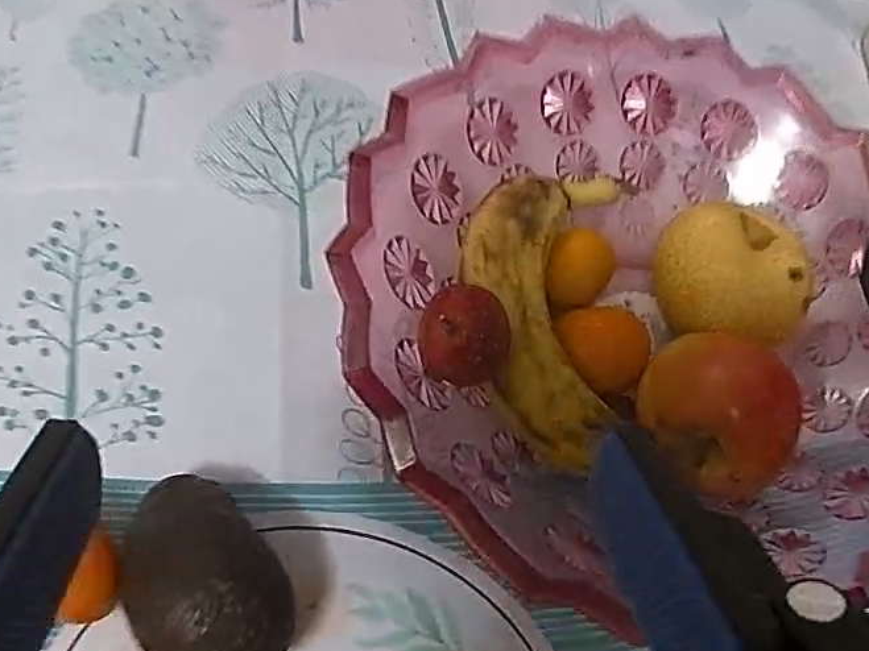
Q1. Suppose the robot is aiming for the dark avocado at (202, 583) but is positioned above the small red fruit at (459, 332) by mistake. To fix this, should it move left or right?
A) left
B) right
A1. A) left

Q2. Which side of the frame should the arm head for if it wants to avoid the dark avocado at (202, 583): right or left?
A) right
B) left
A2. A) right

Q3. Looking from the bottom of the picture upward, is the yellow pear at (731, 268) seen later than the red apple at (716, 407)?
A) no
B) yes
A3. B) yes

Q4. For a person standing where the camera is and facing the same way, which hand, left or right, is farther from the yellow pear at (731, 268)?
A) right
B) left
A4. B) left

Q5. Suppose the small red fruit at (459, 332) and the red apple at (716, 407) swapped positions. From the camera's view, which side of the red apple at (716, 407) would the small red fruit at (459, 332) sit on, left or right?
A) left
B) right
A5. B) right

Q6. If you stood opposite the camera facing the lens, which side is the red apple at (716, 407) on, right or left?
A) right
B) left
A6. B) left

